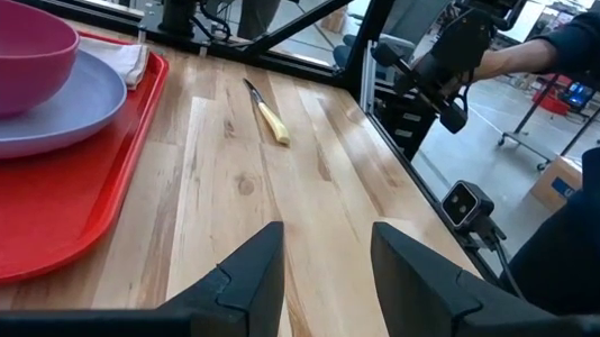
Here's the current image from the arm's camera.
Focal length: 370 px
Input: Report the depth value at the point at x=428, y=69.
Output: It's roughly 0.491 m from the lens.
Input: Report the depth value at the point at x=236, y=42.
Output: It's roughly 0.740 m from the lens.
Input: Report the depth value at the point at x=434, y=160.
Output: It's roughly 2.920 m from the lens.
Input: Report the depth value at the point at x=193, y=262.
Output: It's roughly 0.282 m from the lens.
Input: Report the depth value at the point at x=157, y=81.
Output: It's roughly 0.483 m from the lens.
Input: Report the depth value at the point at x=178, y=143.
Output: It's roughly 0.413 m from the lens.
